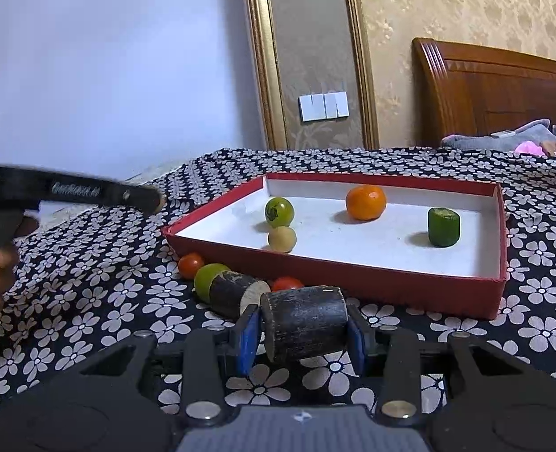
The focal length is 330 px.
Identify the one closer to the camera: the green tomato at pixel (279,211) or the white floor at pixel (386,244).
The white floor.
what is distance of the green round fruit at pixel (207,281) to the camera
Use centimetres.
25.1cm.
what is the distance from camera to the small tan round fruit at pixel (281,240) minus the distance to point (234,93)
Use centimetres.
-81.5cm.
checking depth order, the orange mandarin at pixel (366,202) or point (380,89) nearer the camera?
The orange mandarin at pixel (366,202).
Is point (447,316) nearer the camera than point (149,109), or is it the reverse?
Point (447,316).
